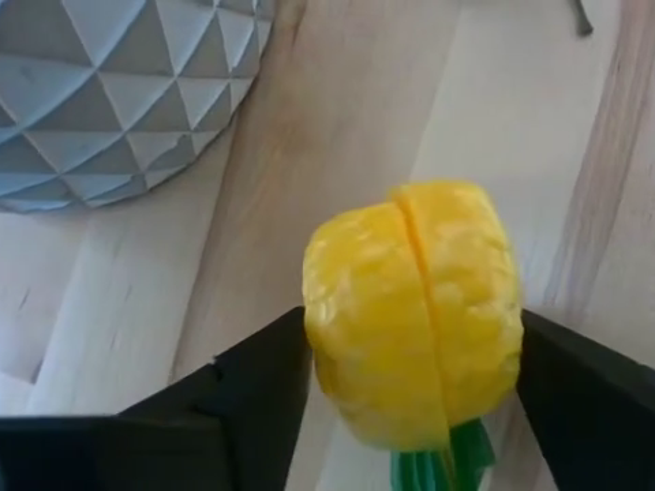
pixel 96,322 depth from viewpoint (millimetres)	136
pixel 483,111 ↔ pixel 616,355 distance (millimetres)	74
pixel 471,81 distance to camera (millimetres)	121
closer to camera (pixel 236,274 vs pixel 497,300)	pixel 497,300
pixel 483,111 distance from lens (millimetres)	120
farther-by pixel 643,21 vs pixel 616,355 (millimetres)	40
